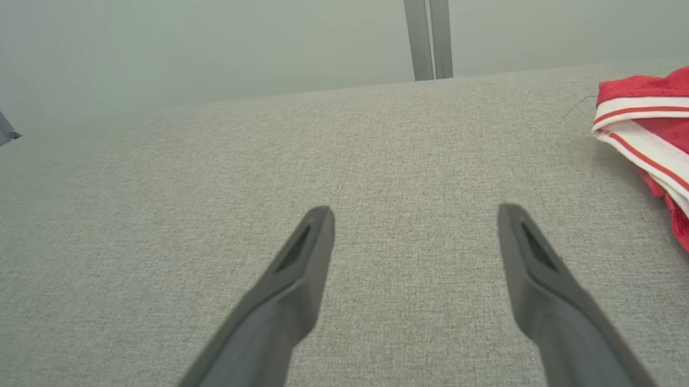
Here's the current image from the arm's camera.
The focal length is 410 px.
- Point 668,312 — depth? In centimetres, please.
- About 18.5 cm from the camera.
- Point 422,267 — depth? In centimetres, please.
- About 24.2 cm from the camera.
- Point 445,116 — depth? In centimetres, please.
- About 37.1 cm from the camera.
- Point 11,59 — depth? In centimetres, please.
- About 92.9 cm from the camera.
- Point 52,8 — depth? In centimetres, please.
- About 83.5 cm from the camera.
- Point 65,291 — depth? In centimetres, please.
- About 30.9 cm from the camera.
